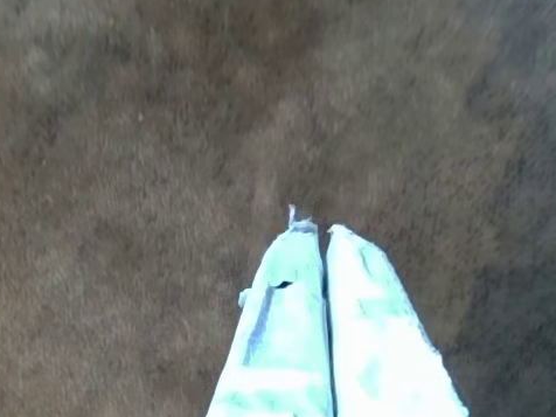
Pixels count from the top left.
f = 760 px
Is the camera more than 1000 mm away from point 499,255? no
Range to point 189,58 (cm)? 50.5 cm
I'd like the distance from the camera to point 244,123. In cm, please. 50.9 cm
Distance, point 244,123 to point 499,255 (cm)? 19.4 cm
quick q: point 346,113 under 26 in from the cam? yes
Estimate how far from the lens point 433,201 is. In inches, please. 20.3 in
